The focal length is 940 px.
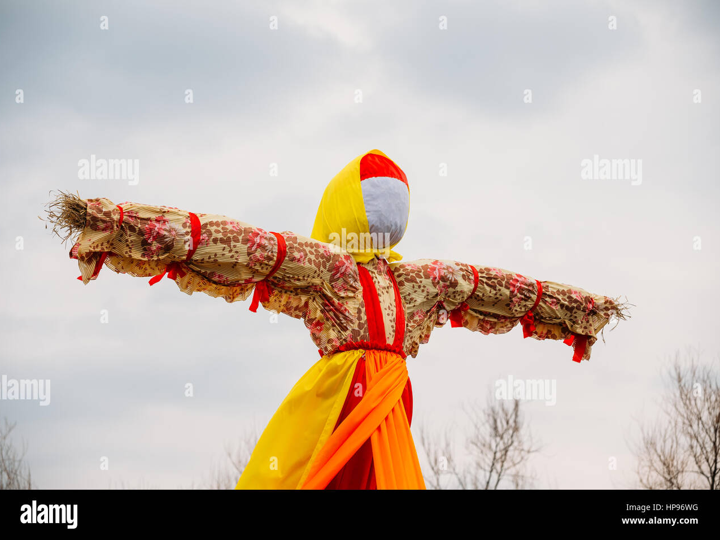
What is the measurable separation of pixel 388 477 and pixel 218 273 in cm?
113

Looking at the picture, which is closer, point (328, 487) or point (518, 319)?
point (328, 487)

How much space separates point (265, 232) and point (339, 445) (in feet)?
3.20

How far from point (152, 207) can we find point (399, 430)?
4.74ft

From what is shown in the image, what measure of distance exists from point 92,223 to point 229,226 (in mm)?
592

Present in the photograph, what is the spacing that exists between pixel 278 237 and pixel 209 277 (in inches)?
13.9

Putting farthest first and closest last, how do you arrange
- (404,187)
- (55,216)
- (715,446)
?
(715,446)
(404,187)
(55,216)

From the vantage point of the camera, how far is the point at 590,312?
4.97 m

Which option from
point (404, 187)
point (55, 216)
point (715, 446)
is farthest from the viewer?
point (715, 446)

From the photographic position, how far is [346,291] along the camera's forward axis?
4.24m

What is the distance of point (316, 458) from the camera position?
402cm

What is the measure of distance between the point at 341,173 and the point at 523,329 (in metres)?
1.29

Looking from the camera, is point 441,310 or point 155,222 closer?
point 155,222

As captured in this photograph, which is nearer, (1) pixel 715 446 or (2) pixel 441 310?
(2) pixel 441 310

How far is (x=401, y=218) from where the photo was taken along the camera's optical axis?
14.8 ft

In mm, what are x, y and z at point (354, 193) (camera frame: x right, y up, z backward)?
(-24, 360, -4410)

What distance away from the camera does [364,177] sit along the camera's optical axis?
4.45 meters

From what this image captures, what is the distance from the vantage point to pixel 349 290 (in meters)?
4.25

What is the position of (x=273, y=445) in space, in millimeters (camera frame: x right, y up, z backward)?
(-381, -774, -4136)

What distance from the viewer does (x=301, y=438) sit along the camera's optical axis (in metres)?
4.11

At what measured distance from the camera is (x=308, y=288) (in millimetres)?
4230

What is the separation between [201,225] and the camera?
3.93 m

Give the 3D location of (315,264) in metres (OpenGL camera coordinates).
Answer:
(-0.20, 0.02, -4.18)
